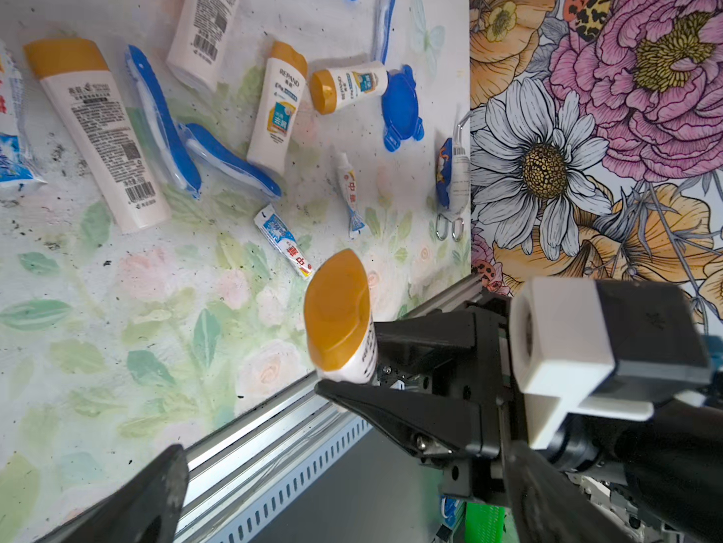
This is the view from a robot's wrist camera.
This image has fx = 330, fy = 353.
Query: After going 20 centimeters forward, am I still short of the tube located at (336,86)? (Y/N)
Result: Y
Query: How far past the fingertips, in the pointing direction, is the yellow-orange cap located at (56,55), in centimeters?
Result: 18.3 centimeters
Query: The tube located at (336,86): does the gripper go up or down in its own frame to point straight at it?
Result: up
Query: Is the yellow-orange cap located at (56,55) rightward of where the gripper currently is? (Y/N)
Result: N
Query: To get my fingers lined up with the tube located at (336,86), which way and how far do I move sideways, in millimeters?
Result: 16 millimeters to the left
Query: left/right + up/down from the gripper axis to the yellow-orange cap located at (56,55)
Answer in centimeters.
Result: 18.5 centimeters to the left, then 11.0 centimeters up
